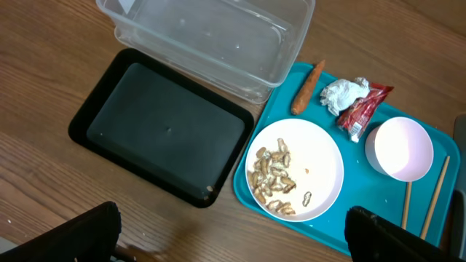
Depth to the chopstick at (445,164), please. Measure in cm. 49
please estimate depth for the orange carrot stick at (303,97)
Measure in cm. 45
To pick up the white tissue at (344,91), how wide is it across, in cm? 5
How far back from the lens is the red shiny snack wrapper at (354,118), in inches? 18
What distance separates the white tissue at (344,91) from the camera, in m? 0.45
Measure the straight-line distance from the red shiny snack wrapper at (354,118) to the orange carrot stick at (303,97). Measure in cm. 11
